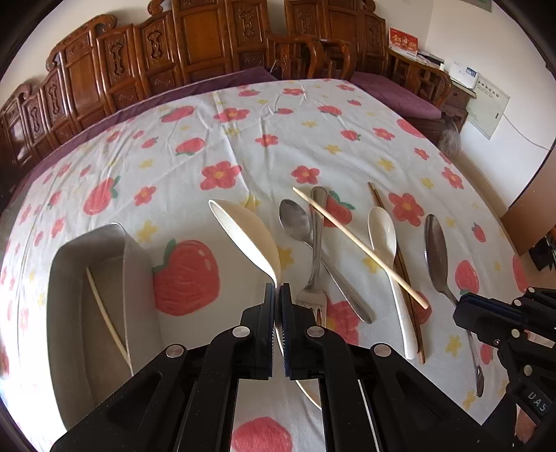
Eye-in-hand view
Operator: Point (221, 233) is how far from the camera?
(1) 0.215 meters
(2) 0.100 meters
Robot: (1)
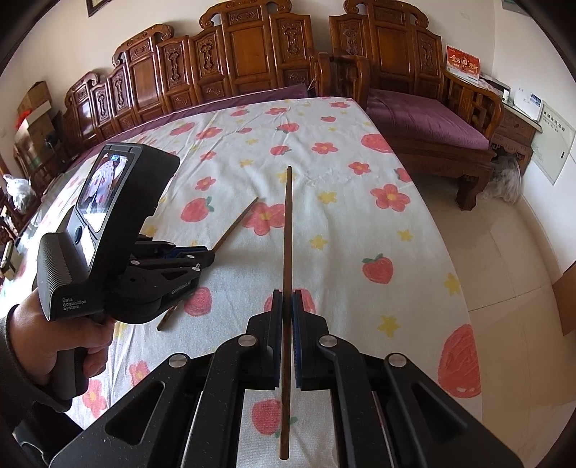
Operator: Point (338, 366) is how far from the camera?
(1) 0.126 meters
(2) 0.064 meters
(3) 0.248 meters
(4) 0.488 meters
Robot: (2)
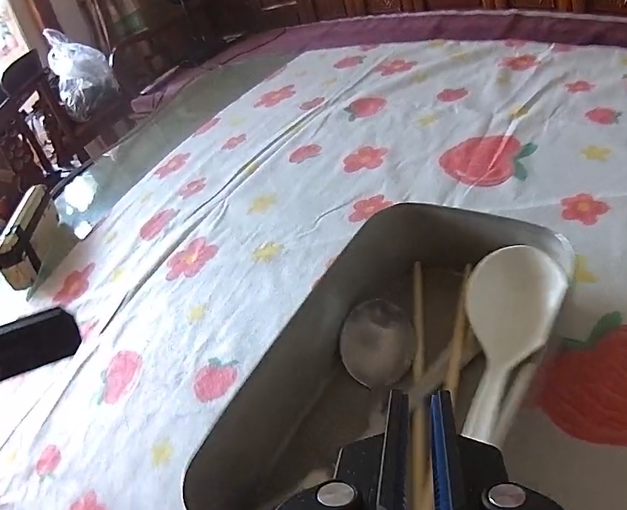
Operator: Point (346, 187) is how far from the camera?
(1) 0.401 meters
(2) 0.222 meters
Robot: (1)
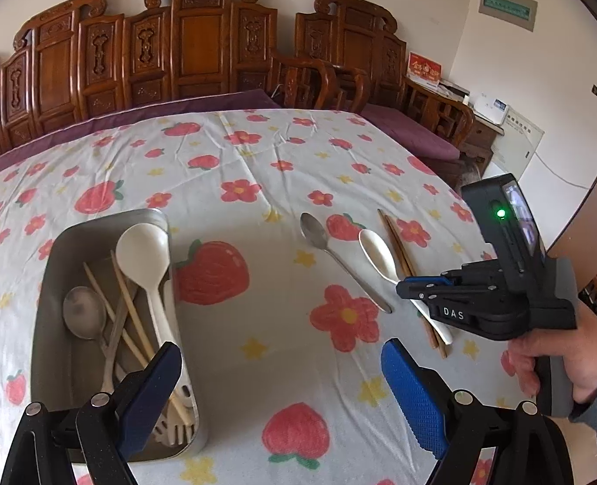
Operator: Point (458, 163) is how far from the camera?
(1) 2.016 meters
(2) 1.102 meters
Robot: (2)
